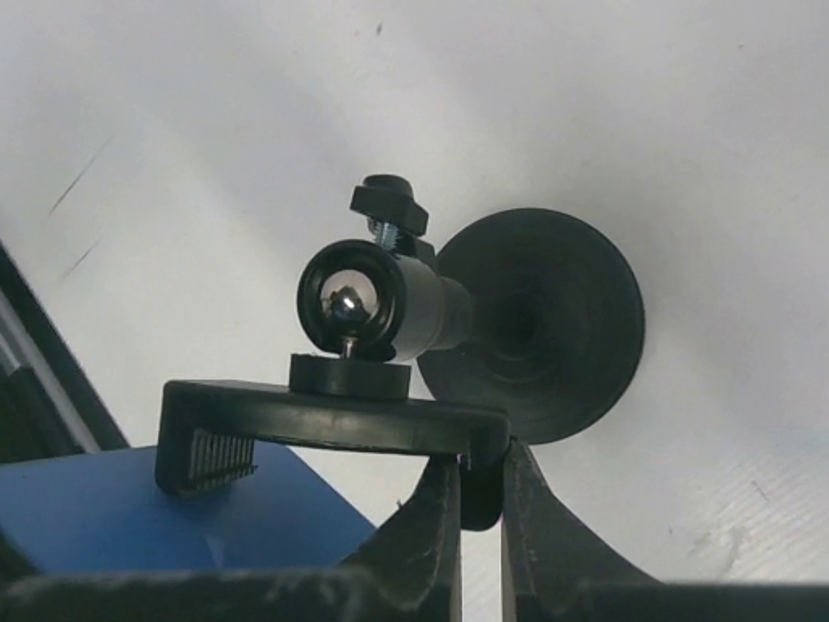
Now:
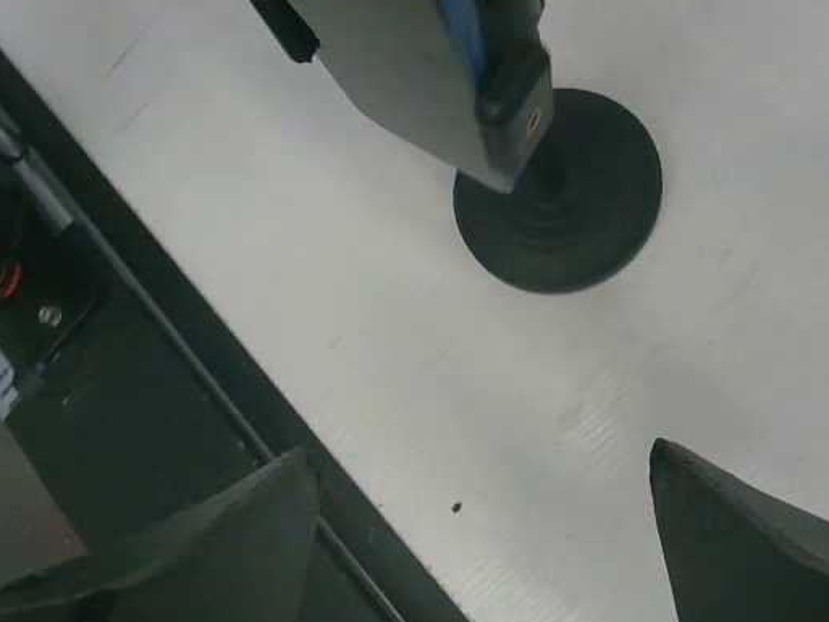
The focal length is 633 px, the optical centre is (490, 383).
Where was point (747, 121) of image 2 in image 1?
[742, 395]
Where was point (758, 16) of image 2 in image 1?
[770, 268]
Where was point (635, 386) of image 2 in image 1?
out of view
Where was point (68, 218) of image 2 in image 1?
[16, 364]
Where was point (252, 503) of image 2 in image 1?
on the gripper
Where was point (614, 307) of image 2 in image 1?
hidden
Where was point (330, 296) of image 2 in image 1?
hidden
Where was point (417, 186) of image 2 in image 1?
hidden
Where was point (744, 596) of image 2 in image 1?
on the gripper
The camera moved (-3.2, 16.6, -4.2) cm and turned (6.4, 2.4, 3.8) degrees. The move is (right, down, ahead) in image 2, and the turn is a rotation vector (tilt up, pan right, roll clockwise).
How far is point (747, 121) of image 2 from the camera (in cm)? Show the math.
In image 1: (742, 395)
Lens distortion: small
Corrected for the turn = (742, 395) rotated by (-6.4, -2.4, -3.8) degrees = (716, 450)
Disparity in y = 450 - 121 = 329 px
Pixels from centre = 450 - 383 = 67 px
Depth = (focal length × move down - pixels from centre × move ahead) / disparity = (633 × 16.6 - 67 × (-4.2)) / 329 = (10507.8 - (-281.4)) / 329 = 10789.2 / 329 = 32.8 cm
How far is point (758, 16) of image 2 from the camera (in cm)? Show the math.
In image 1: (770, 268)
Lens distortion: small
Corrected for the turn = (770, 268) rotated by (-6.4, -2.4, -3.8) degrees = (729, 324)
Disparity in y = 324 - 16 = 308 px
Pixels from centre = 324 - 383 = -59 px
Depth = (focal length × move down - pixels from centre × move ahead) / disparity = (633 × 16.6 - (-59) × (-4.2)) / 308 = (10507.8 - 247.8) / 308 = 10260 / 308 = 33.3 cm
